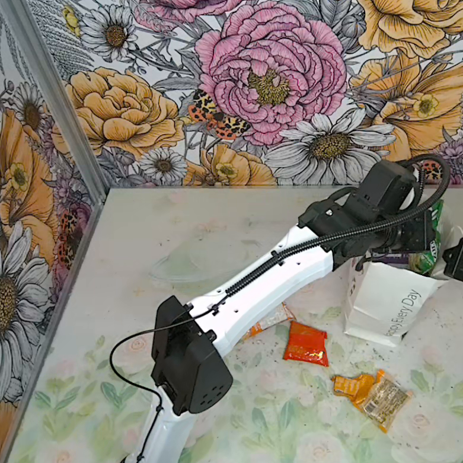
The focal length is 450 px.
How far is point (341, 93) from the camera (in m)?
1.047
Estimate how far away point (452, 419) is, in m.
0.851
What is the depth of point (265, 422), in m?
0.843
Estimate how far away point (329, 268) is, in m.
0.569
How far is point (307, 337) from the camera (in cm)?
93.4
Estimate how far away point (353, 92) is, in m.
1.044
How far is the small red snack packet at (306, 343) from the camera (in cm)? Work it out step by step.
Opposite edges: (284, 340), (328, 346)
True span ≈ 9.2 cm
Span in pixels = √((328 - 284)² + (346 - 340)²) = 44 px
Distance from the camera = focal length · true span / span in pixels = 450 · 9.2 / 44 = 94.1 cm
